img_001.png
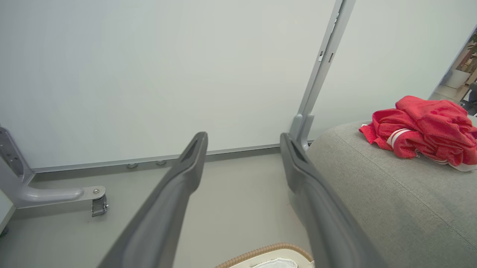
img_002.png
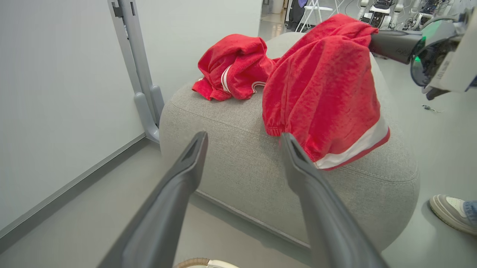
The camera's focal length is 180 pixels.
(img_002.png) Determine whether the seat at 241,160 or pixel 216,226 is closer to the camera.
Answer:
the seat at 241,160
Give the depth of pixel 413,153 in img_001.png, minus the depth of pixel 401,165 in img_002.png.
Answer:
10.9 cm
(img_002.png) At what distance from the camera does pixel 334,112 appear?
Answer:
21.9 cm
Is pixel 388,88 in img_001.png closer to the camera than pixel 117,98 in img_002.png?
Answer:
no
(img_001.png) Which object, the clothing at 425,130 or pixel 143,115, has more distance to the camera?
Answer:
pixel 143,115
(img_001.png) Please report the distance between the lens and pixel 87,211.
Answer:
49.7 cm
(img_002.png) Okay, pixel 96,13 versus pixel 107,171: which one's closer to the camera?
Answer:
pixel 96,13
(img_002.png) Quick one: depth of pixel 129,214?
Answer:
49.4 cm
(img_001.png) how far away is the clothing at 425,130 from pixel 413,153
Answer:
5.7 cm
